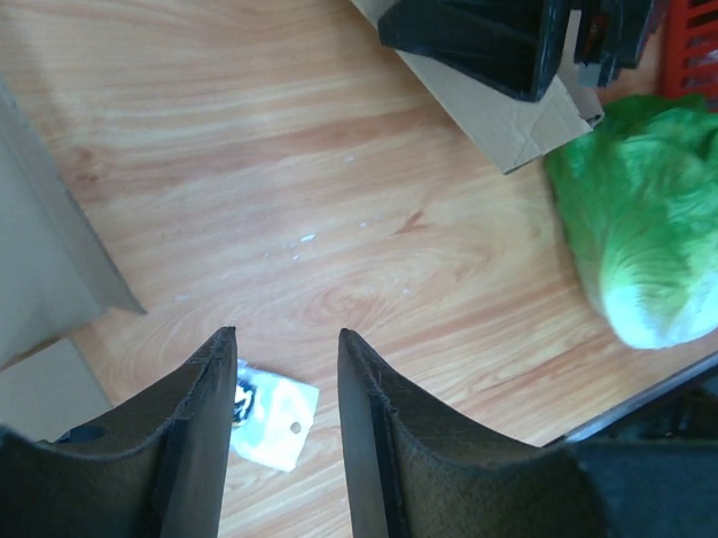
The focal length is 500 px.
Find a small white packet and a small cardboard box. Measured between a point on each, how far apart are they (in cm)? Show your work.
Small white packet: pixel (276, 400), depth ≈ 28.3 cm
Small cardboard box: pixel (516, 129), depth ≈ 24.9 cm
Gap in the image plane ≈ 19.0 cm
Depth gap = 28.3 - 24.9 = 3.4 cm
Straight-line distance = √(gap in the image plane² + depth gap²) = √(19.0² + 3.4²) = 19.3 cm
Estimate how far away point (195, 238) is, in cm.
26.5
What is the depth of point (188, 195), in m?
0.261
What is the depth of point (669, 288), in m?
0.310
